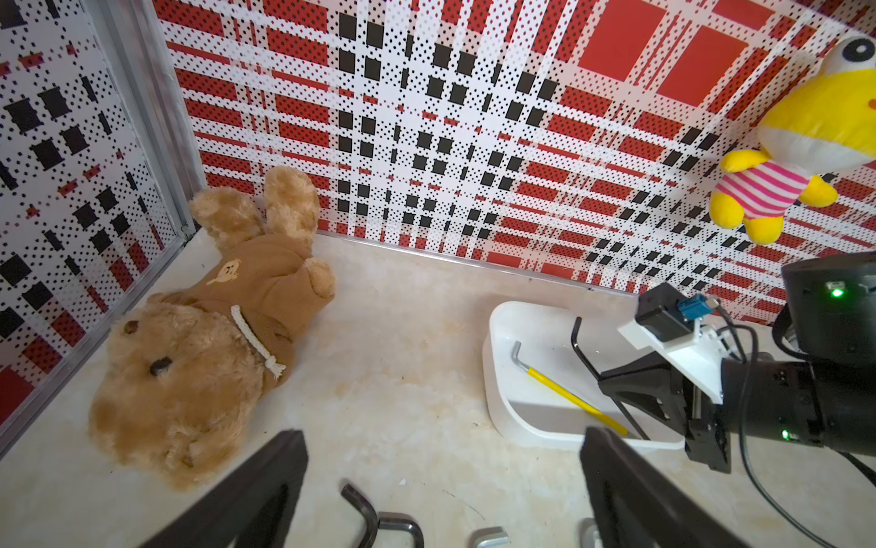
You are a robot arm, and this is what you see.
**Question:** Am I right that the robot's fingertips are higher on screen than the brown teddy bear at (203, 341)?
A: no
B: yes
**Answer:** A: no

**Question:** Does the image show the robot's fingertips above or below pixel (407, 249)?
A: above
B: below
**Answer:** B: below

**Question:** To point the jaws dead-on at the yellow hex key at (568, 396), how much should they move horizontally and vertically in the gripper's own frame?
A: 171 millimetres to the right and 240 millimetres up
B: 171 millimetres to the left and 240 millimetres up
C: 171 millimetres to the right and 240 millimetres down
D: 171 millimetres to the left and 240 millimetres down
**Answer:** C: 171 millimetres to the right and 240 millimetres down

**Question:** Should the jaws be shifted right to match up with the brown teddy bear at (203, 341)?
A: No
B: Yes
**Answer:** A: No

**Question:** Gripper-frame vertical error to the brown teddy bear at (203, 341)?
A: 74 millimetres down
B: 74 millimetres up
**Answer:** A: 74 millimetres down

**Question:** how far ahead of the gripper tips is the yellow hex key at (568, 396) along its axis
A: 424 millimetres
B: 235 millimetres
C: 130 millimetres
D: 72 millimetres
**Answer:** B: 235 millimetres

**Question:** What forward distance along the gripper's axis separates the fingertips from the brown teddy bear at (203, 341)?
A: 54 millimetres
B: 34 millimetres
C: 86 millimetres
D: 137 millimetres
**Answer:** D: 137 millimetres

